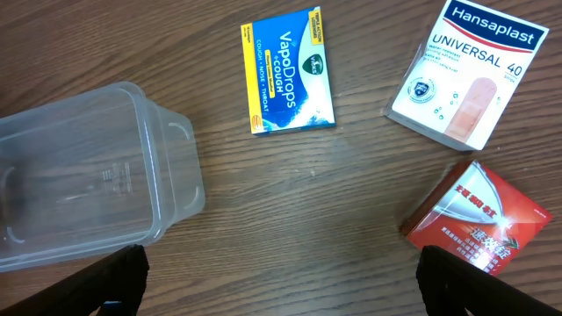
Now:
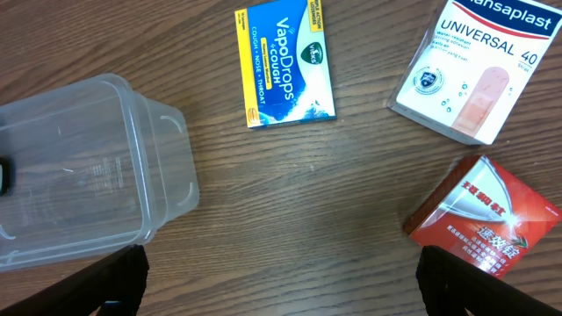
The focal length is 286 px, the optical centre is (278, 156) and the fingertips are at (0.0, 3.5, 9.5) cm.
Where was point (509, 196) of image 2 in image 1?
[500, 199]
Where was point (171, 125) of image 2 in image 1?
[179, 132]
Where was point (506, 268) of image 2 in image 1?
[498, 268]
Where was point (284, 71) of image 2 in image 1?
[286, 81]
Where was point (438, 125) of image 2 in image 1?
[432, 131]
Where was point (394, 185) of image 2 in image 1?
[391, 190]
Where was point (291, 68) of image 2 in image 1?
[294, 78]
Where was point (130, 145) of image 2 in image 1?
[143, 149]
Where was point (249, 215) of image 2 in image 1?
[252, 218]
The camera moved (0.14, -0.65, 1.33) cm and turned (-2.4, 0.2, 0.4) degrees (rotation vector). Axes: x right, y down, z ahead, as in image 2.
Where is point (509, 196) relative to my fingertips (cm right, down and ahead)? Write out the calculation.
Match in image 1: (500, 199)
Lens distortion: small
Corrected for the turn = (500, 199) rotated by (2.4, -0.2, -0.4) degrees = (497, 185)
Shift in x = 497 - 509 = -12 px
Pixels from centre = 497 - 278 = 219 px
Depth = (focal length * move right - pixels from centre * move ahead) / shift = (286 * 0.14 - 219 * 1.33) / (-12) = (40.04 - 291.27) / (-12) = -251.23 / (-12) = 20.9 cm
Right of the camera: about 17.1 cm
Down from the camera: about 2.9 cm
Offset = (right, down, depth) - fingertips = (17.1, 2.9, 20.9) - (0.0, 3.5, 9.5) = (17.1, -0.6, 11.4) cm
Between the fingers? no
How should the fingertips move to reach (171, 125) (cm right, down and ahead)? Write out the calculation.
Match in image 1: (179, 132)
Lens distortion: small
Corrected for the turn = (179, 132) rotated by (2.4, -0.2, -0.4) degrees = (177, 121)
Shift in x = 177 - 171 = 6 px, too small to triangulate
Depth: about 26.9 cm
Right of the camera = (x - centre x) * depth / focal length = (171 - 278) * 26.9 / 286 = -10.1 cm
Down from the camera = (y - centre y) * depth / focal length = (125 - 156) * 26.9 / 286 = -2.9 cm
Offset = (right, down, depth) - fingertips = (-10.1, -2.9, 26.9) - (0.0, 3.5, 9.5) = (-10.1, -6.4, 17.4) cm
Between the fingers? no
